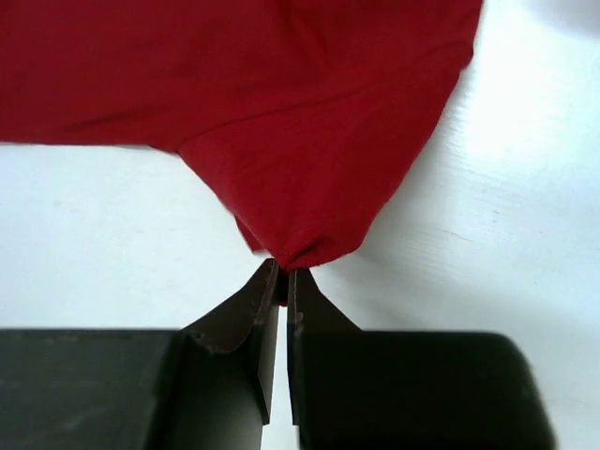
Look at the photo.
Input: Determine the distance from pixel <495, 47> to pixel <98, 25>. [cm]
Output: 28.6 centimetres.
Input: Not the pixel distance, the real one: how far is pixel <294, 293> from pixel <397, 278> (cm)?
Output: 15.9 centimetres.
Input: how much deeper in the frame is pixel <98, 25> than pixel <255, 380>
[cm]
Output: 20.4 centimetres.
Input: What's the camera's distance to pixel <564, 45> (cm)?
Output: 21.0 centimetres.
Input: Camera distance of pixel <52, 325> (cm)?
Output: 36.9 centimetres.
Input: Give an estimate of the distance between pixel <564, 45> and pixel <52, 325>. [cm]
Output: 48.0 centimetres.
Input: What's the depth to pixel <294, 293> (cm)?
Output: 10.7 centimetres.
